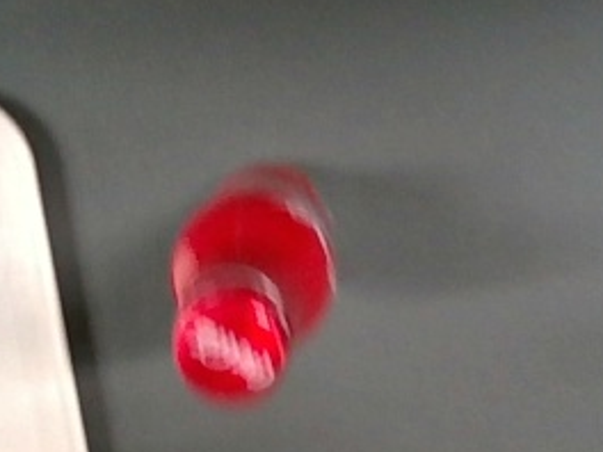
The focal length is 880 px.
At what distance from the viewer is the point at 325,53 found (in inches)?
14.48

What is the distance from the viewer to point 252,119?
1.219 ft

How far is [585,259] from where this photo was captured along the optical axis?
1.253 feet

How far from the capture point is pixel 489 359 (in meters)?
0.388

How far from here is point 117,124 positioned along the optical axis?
37.1cm

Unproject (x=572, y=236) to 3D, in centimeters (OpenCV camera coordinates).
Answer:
(11.9, 0.5, 38.1)

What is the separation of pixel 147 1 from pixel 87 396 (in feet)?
0.554

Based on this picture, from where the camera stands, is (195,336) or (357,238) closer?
(195,336)

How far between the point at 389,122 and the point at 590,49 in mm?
89

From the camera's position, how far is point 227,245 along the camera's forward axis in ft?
0.805

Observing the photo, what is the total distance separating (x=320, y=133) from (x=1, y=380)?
0.174m

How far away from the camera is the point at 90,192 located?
37.5 cm

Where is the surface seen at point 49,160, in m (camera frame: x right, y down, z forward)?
(-0.103, -0.026, 0.373)

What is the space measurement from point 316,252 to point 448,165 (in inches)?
4.73

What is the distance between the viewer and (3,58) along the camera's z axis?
36.7 centimetres

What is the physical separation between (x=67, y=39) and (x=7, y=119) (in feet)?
0.131

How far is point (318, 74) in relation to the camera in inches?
14.53

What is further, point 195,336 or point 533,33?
point 533,33

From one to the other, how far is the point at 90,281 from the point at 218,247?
0.152m

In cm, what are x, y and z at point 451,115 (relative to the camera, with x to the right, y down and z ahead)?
(6.3, -4.6, 37.2)

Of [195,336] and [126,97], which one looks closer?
[195,336]
